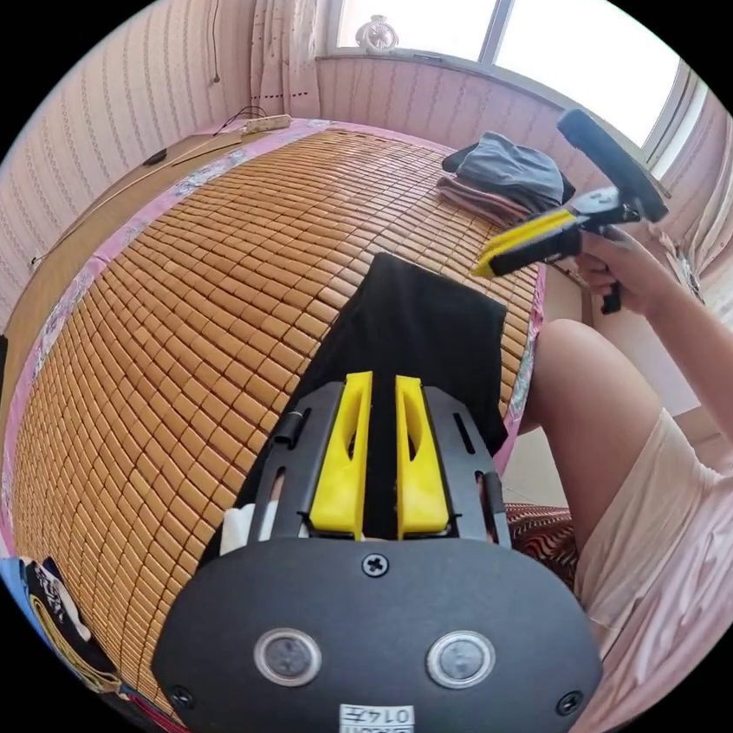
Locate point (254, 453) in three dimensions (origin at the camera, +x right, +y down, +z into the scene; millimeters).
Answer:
(-126, 95, 247)

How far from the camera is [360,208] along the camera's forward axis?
43.9 centimetres

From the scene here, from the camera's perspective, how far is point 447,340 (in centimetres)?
30.2

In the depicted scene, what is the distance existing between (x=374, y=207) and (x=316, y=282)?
0.793 feet

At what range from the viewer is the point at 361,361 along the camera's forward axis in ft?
0.950

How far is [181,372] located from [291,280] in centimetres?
20.6

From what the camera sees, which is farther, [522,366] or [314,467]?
[522,366]

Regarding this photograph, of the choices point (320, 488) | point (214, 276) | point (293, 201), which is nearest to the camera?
point (320, 488)

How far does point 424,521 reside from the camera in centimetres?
5.9

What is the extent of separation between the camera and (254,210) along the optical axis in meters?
0.432

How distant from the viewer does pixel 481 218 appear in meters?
0.461

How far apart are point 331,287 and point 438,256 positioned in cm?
19.7

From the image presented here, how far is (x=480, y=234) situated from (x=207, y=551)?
67.8 cm

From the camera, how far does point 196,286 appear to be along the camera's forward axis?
1.130ft

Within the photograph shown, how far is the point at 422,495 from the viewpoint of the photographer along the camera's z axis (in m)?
0.066

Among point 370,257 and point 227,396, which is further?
point 370,257

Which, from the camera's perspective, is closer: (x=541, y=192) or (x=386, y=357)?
(x=386, y=357)

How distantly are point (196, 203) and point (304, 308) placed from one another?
20.22 inches

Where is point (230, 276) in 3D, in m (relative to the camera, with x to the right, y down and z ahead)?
(-0.226, -0.147, 0.355)

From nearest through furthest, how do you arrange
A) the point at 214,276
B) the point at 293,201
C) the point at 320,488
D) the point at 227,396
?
1. the point at 320,488
2. the point at 227,396
3. the point at 214,276
4. the point at 293,201

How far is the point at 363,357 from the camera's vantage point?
0.957 ft

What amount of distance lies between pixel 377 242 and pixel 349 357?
9.03 inches

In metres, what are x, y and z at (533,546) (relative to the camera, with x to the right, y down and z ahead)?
(0.281, 0.308, 0.285)
